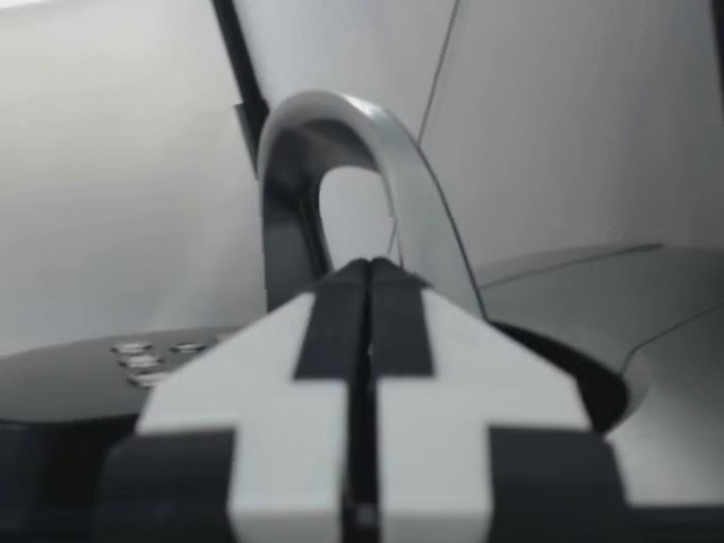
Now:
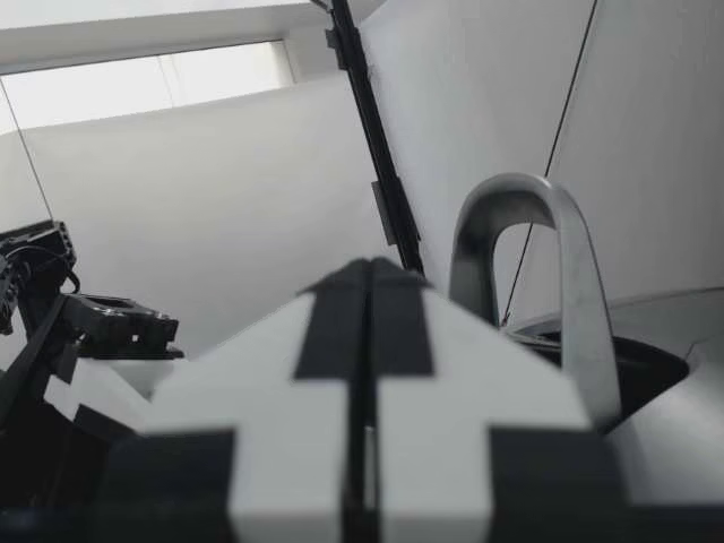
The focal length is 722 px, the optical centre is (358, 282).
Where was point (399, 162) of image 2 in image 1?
[265, 83]
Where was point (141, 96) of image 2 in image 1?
out of view
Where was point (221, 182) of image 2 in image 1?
[53, 105]
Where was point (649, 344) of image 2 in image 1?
[569, 343]
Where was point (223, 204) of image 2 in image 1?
[57, 131]
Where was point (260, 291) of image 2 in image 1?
[108, 234]
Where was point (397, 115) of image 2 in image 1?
[261, 26]
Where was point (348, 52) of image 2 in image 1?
out of view
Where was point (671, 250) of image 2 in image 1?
[578, 193]
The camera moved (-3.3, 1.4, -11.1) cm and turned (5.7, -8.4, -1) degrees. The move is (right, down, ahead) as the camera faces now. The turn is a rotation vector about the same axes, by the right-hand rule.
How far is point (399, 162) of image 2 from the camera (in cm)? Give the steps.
Match in image 1: (265, 83)
Lens distortion: small
Corrected for the turn = (265, 83) rotated by (-5.7, 8.4, 1) degrees = (375, 159)
Disparity in x = 375 - 399 = -24 px
Pixels from centre = 375 - 358 = 17 px
Depth = (focal length * move right - pixels from centre * move ahead) / disparity = (722 * (-3.3) - 17 * (-11.1)) / (-24) = (-2382.6 - (-188.7)) / (-24) = -2193.9 / (-24) = 91.4 cm
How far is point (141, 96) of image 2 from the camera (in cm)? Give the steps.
Match in image 1: out of view, so can't triangulate
Estimated depth ≈ 259.4 cm
